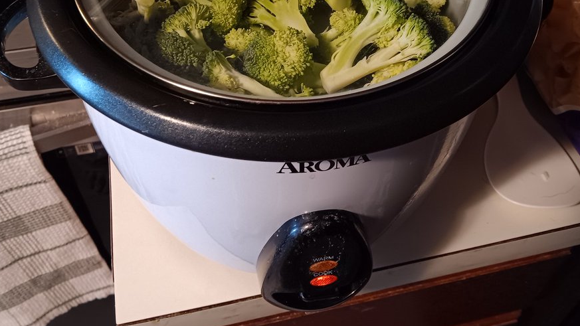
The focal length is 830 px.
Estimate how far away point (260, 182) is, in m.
0.415
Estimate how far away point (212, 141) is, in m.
0.379
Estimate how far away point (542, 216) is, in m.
0.555
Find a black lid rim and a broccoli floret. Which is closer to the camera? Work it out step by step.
Black lid rim: at (270, 119), depth ≈ 38.3 cm
Broccoli floret: at (385, 54), depth ≈ 44.4 cm
Depths: 38.3 < 44.4
Closer to the camera: black lid rim
